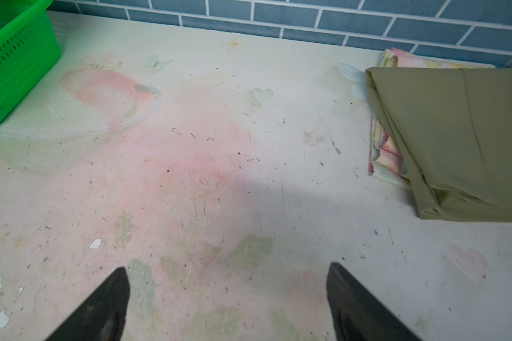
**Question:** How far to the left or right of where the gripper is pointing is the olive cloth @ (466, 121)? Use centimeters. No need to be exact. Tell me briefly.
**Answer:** About 30 centimeters right.

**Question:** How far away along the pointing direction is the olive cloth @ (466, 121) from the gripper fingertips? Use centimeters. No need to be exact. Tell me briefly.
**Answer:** Roughly 20 centimeters.

